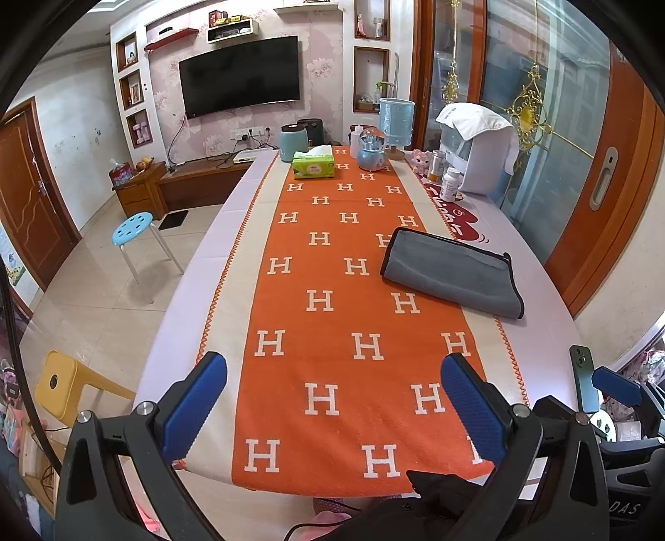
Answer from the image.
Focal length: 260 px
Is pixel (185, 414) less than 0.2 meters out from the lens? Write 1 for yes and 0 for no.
1

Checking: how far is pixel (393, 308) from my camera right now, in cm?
About 43.2 centimeters.

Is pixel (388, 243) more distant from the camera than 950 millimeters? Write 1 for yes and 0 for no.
0

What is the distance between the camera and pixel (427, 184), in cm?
78.1 centimeters, roughly.

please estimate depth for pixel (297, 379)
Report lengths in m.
0.346 meters, roughly.

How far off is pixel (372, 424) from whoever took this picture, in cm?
It's 29.9 centimeters away.

